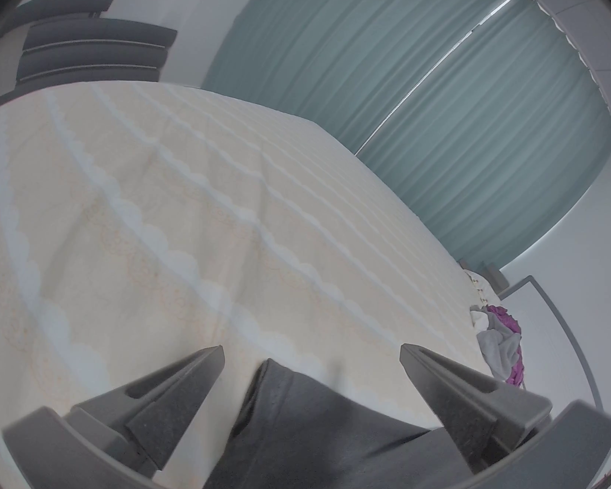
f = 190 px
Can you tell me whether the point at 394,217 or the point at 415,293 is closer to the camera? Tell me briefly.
The point at 415,293, it seems.
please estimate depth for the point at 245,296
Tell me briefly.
That's 4.8 inches.
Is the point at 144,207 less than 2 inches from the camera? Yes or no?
No
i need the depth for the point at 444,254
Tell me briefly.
Looks like 35.7 inches.
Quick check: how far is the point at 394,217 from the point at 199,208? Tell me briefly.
~23.0 inches
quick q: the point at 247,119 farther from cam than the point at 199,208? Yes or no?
Yes
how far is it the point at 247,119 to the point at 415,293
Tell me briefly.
About 19.2 inches.
